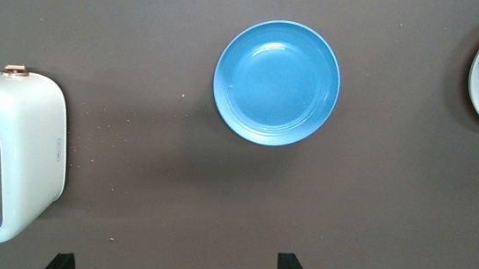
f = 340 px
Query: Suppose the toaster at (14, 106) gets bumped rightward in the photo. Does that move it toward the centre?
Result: Yes.
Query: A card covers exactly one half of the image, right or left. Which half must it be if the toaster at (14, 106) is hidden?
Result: Left.
